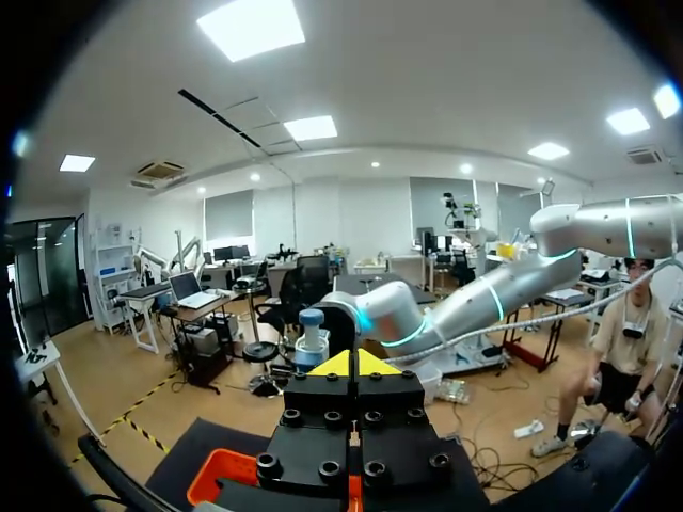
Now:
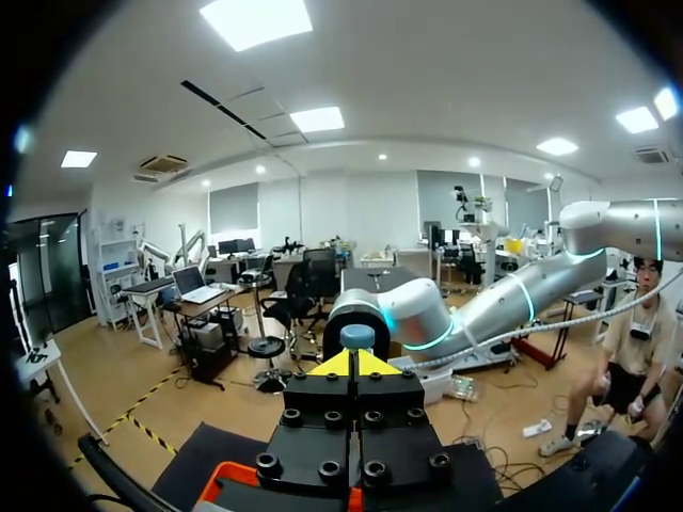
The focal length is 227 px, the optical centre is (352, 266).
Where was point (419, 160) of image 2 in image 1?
[412, 167]
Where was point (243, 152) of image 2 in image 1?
[238, 159]
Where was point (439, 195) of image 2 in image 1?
[431, 202]
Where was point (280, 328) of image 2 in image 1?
[274, 333]
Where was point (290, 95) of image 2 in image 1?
[284, 104]
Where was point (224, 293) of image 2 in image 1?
[219, 299]
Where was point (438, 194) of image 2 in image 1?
[430, 201]
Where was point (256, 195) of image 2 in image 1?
[251, 202]
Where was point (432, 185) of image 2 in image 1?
[425, 191]
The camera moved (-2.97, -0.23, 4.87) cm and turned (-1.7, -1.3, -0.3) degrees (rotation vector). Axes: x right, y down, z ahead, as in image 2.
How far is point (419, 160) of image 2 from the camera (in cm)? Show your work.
Match in image 1: (412, 167)
Lens distortion: too large to triangulate
Depth: about 389.7 cm
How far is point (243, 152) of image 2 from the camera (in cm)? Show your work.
Match in image 1: (238, 159)
Lens distortion: too large to triangulate
Depth: about 306.4 cm
